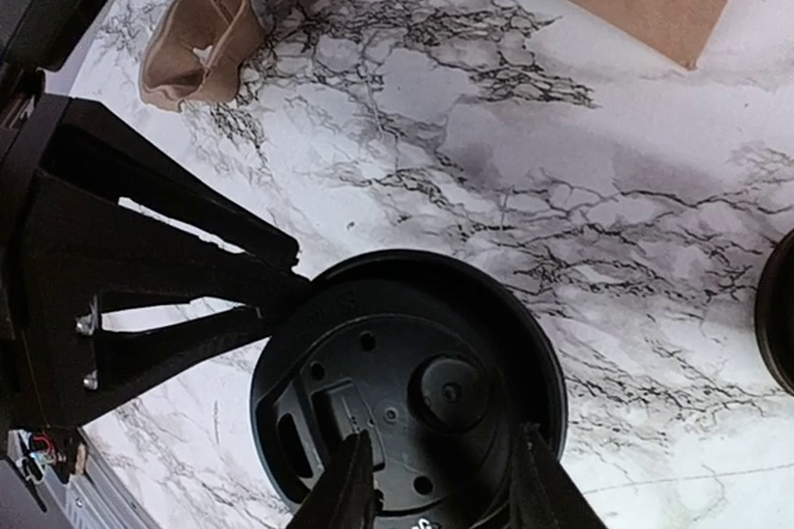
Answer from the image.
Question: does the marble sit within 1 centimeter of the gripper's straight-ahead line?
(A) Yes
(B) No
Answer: (B)

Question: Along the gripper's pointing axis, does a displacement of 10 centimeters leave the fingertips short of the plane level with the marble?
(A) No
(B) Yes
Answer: (B)

